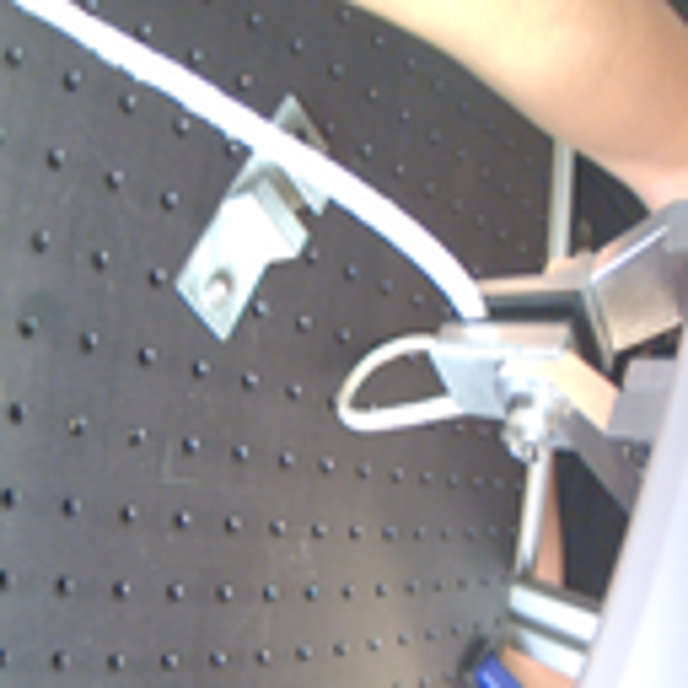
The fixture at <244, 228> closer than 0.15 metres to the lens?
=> Nope.
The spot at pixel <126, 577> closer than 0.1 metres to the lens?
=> Nope.
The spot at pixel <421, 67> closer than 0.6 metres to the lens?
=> Yep.
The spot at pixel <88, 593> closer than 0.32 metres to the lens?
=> Yep.
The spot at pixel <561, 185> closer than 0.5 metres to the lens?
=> Yep.
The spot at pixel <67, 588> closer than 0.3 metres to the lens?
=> Yep.
